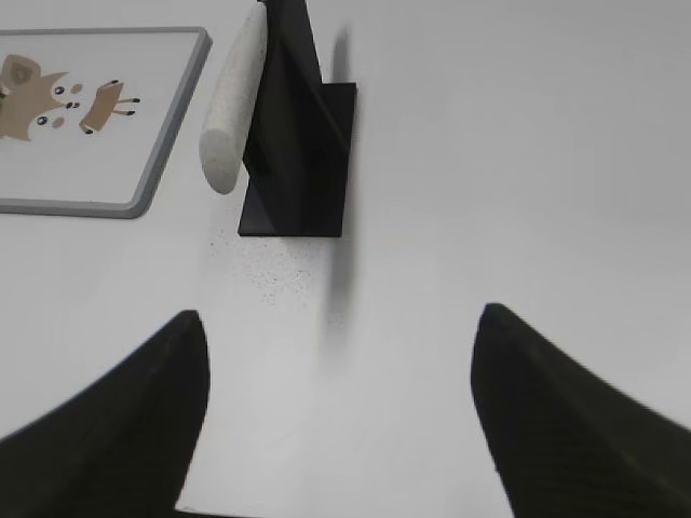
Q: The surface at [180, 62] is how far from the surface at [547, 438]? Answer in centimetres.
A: 49.8
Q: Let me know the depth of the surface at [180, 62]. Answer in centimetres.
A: 50.1
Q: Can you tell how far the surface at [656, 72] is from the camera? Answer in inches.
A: 16.9
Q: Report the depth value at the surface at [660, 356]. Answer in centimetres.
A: 31.8
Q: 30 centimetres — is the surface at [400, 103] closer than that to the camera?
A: no
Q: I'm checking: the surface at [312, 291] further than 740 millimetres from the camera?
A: no
